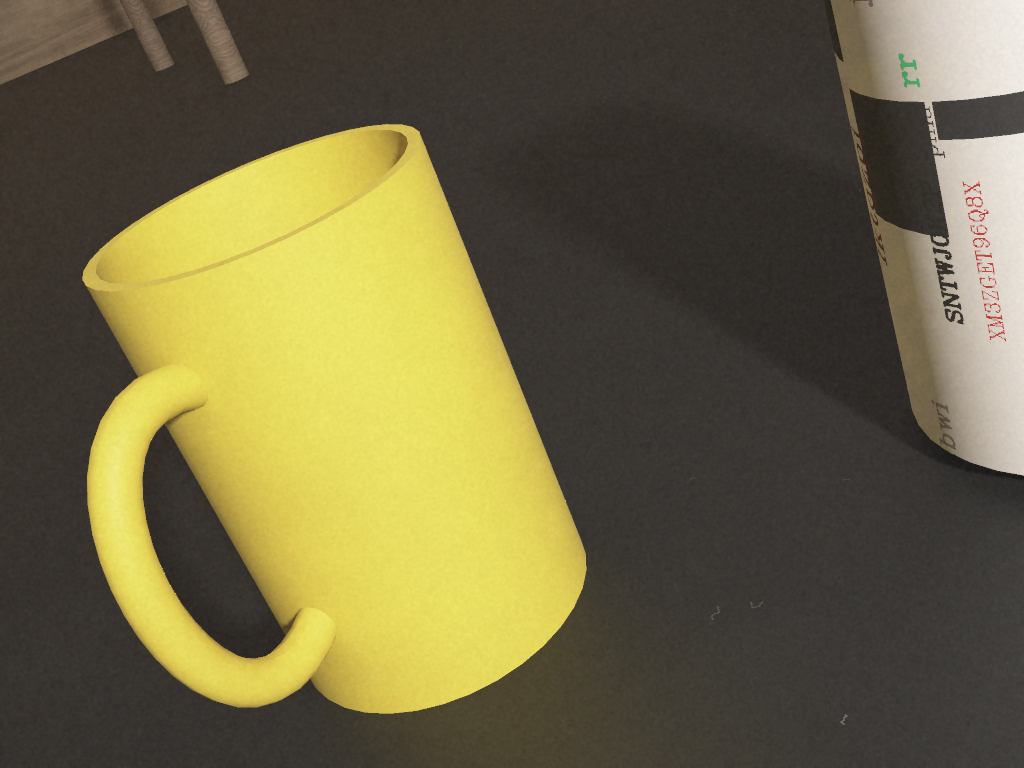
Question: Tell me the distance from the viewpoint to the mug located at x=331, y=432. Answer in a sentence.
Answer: I'd say 9.0 in.

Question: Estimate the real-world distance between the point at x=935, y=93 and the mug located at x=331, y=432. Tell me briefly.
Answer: Approximately 5.2 in.

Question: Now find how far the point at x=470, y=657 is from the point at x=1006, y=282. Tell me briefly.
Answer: approx 5.5 in

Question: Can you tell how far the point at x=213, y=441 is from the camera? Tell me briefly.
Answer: About 9.2 in from the camera.

